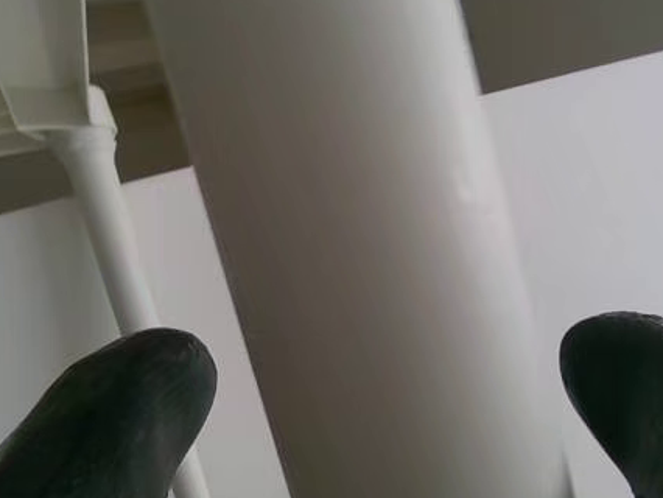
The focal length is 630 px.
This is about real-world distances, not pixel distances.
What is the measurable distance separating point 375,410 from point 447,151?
0.032 metres

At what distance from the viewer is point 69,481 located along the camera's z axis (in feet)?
0.204

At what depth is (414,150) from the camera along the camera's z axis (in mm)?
73

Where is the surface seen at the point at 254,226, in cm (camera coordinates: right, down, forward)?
(-0.9, -0.3, 7.6)

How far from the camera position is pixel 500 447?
0.250 ft

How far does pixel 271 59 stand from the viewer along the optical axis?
0.071 meters

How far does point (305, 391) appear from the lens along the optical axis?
77mm

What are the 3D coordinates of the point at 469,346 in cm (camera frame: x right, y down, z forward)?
(1.7, 1.2, 7.6)

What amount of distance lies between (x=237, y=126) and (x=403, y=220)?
0.071 feet

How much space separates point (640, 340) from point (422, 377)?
0.031 metres

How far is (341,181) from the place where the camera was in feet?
0.234

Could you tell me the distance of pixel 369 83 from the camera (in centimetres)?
7.1

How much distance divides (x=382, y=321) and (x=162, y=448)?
0.103 feet

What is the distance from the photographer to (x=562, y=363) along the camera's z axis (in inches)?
3.62

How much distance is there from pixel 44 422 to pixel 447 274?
0.156 ft

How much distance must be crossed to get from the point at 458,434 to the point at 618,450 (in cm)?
2.3

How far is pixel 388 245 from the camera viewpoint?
0.239ft

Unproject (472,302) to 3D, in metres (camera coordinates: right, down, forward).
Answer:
(0.017, 0.006, 0.076)
